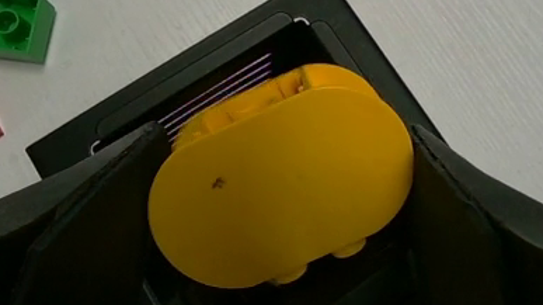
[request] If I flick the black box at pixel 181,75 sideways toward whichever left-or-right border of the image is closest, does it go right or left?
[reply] left
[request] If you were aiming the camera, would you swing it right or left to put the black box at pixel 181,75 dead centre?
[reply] left
